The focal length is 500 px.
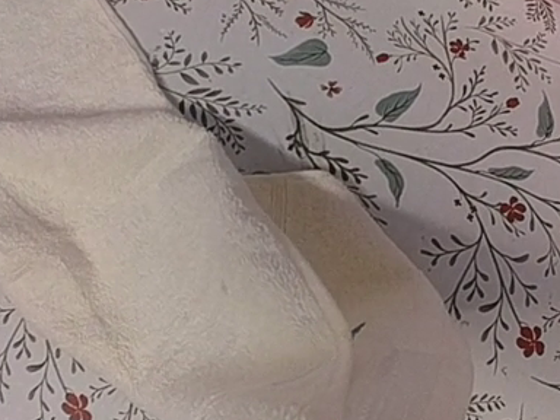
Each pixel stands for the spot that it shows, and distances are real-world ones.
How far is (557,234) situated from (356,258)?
0.404 ft

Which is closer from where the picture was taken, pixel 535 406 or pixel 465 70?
pixel 535 406

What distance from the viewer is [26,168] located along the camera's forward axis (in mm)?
252

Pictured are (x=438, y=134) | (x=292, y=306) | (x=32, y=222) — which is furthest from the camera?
(x=438, y=134)

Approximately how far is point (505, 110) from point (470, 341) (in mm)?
140

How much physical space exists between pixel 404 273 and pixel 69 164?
0.188 m

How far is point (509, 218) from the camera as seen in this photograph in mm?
260

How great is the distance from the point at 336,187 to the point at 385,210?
0.030 metres

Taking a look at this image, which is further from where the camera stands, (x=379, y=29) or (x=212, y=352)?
(x=379, y=29)

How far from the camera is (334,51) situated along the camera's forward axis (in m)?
0.282

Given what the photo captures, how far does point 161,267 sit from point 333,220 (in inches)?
3.56

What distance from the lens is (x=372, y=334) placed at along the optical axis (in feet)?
0.781

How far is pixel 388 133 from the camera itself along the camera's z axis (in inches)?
10.64

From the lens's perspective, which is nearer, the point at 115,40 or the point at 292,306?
the point at 292,306

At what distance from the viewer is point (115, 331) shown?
23.9 cm

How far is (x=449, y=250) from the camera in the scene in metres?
0.256

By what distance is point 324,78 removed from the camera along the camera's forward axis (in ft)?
0.911

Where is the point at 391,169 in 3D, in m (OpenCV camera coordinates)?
(0.061, -0.022, 0.265)

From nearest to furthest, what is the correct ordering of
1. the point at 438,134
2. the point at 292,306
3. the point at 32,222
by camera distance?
1. the point at 292,306
2. the point at 32,222
3. the point at 438,134

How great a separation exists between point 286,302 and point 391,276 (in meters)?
0.058

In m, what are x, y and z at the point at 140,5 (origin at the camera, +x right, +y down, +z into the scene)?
(-0.091, -0.129, 0.290)

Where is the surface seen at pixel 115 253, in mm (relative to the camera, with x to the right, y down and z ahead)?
(-85, 21, 247)

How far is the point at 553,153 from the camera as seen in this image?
10.57 inches
